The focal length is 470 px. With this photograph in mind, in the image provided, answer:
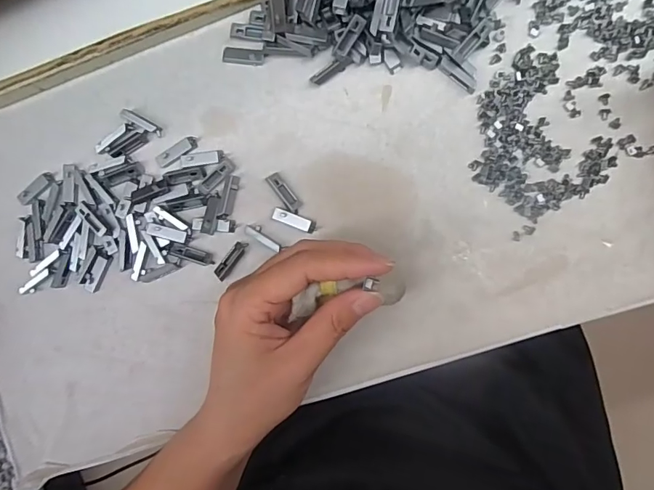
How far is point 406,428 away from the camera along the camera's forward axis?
0.352 metres

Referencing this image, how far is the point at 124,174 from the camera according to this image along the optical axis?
0.278 meters

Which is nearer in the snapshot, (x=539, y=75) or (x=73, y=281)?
(x=539, y=75)

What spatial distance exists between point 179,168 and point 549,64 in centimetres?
21.4

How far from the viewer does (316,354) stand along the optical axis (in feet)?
0.719

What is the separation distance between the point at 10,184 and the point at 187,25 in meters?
0.147

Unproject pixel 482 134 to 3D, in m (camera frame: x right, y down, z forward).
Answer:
(0.085, -0.061, 0.261)

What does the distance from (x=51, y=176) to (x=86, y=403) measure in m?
0.143

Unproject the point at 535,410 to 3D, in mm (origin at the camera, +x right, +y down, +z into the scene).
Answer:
(152, 121, 347)

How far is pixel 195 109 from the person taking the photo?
27.7 centimetres

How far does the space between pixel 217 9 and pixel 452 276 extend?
0.654 ft

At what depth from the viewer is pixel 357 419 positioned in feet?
1.171

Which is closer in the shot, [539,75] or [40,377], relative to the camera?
[539,75]

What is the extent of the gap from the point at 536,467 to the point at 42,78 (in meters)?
0.412

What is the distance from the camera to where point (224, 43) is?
0.270 meters

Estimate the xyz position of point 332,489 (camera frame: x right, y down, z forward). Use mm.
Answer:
(3, 165, 313)

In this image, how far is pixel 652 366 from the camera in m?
0.855

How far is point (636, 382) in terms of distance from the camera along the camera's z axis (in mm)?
868

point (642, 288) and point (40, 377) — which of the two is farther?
point (40, 377)

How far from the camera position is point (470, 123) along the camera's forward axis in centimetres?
26.1

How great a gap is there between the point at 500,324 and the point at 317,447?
0.566 feet
